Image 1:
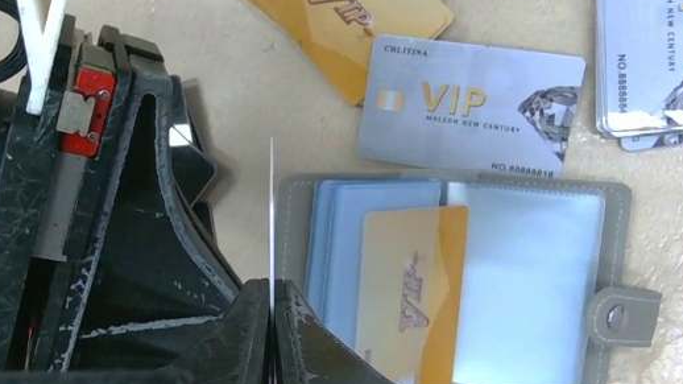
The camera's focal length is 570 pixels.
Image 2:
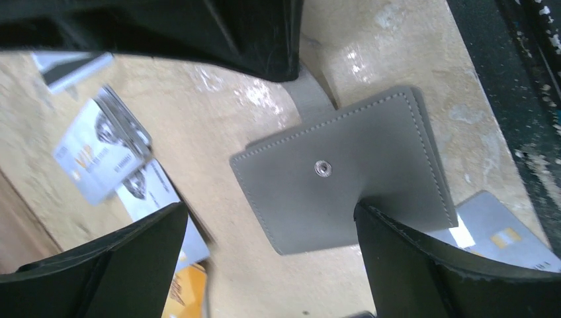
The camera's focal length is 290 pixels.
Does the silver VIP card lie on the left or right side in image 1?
Right.
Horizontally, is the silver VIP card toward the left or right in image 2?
Left.
